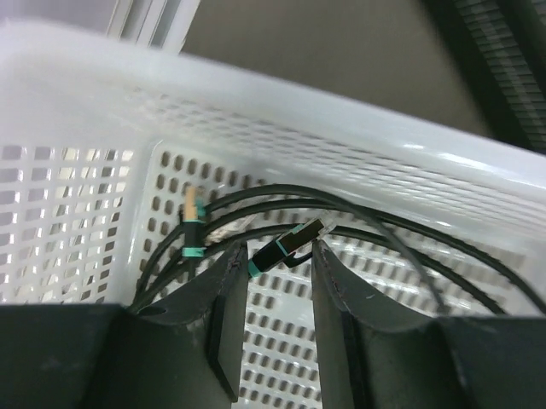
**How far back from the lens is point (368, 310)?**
0.074m

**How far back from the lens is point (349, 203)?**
0.207m

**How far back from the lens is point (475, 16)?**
0.179m

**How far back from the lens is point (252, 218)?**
0.220m

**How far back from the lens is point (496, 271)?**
0.217m

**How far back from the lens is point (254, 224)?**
0.223m

